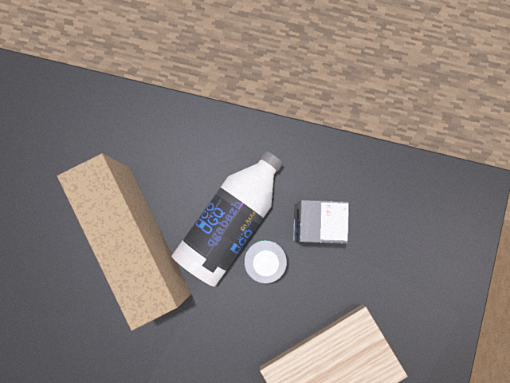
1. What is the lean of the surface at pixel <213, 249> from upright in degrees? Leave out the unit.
78
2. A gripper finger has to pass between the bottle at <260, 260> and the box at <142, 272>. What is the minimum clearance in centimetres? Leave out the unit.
8.4
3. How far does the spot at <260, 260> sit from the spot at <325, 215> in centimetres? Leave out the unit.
9.3
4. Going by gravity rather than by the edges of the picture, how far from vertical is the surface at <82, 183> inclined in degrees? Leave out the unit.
90
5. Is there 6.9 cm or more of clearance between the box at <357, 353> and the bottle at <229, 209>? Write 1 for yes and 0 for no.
1
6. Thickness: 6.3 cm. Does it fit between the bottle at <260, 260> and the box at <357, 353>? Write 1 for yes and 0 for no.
1
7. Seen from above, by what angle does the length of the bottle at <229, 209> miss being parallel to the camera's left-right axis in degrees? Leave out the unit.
55
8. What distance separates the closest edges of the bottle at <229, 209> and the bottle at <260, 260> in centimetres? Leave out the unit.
0.8
